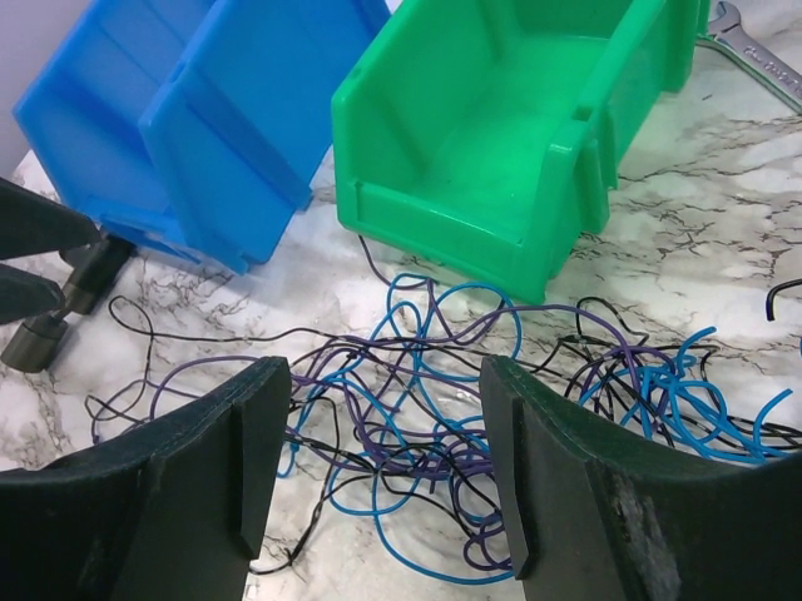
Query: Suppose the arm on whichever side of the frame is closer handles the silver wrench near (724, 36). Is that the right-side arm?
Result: yes
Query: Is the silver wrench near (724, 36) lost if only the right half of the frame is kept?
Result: no
